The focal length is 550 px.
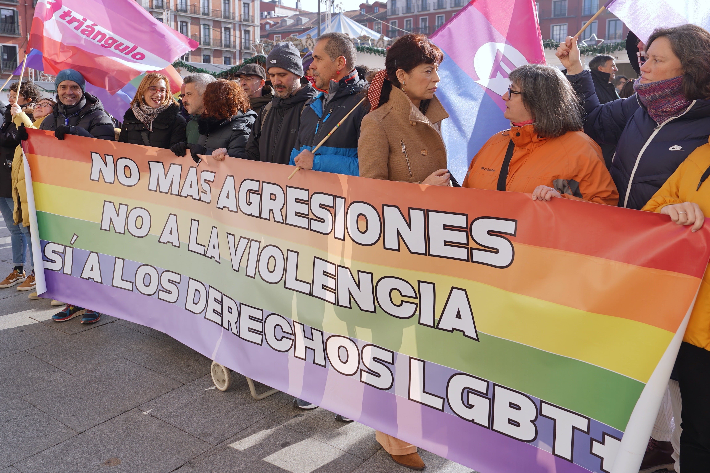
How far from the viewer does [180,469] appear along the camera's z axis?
2.53 m

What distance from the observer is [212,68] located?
99.3 ft

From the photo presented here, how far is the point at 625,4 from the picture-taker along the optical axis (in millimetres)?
2582

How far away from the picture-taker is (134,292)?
3643mm

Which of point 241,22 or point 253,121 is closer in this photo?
point 253,121

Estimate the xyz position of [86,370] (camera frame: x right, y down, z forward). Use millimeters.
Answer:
(-1736, 868, 3566)

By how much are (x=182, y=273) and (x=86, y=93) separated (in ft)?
7.21

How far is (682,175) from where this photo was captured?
6.21ft

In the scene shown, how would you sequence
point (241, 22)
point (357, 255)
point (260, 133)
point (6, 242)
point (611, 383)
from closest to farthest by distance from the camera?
point (611, 383)
point (357, 255)
point (260, 133)
point (6, 242)
point (241, 22)

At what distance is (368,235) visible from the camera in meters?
2.42

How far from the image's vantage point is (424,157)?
2.63 meters

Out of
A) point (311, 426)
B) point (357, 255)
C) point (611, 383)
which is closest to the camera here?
point (611, 383)

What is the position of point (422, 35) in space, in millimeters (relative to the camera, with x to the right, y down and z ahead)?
(319, -951, 2607)

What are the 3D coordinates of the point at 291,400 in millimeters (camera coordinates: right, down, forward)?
(-368, 948, 3180)

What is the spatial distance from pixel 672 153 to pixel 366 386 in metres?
1.57

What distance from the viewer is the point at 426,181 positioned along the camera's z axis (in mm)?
2365

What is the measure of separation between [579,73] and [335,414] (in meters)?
2.18

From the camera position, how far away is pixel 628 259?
1797 millimetres

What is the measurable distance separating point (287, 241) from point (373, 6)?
77.1 m

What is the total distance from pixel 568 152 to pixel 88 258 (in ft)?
10.7

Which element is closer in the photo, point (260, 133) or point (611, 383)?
point (611, 383)

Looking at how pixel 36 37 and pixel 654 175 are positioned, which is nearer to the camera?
pixel 654 175

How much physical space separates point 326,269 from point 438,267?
603 millimetres
